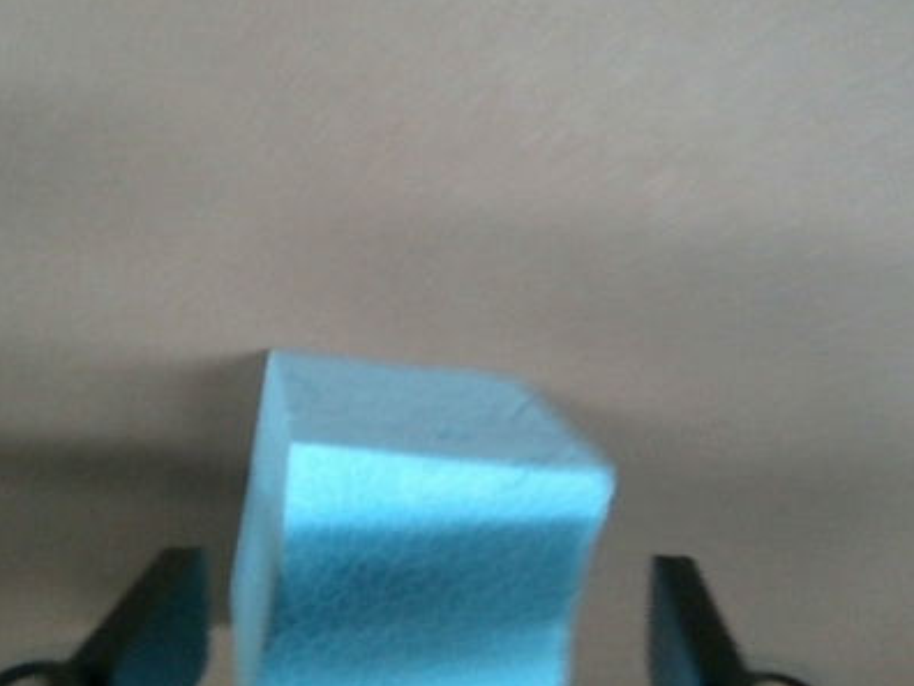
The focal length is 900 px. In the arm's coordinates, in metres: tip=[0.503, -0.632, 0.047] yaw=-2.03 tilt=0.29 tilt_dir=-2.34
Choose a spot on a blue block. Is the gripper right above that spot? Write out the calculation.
Blue block: pixel (411, 585)
Where the gripper would land: (428, 620)
Gap right in the picture: about -0.005 m
Gap up in the picture: about 0.014 m
Picture right, in the arm's axes = (cos(yaw), sin(yaw)) = (cos(-2.03), sin(-2.03)) = (-0.443, -0.896)
Picture up, in the arm's axes = (-sin(yaw), cos(yaw)) = (0.896, -0.443)
Move = gap right * picture right + gap up * picture up = -0.005 * (-0.443, -0.896) + 0.014 * (0.896, -0.443) = (0.015, -0.002) m
Target = tip + move = (0.503, -0.632) + (0.015, -0.002) = (0.518, -0.634) m
Distance to move = sqrt(0.015^2 + (-0.002)^2) = 0.015 m
Lined up (within 0.02 m)? 0.015 < 0.02, so yes
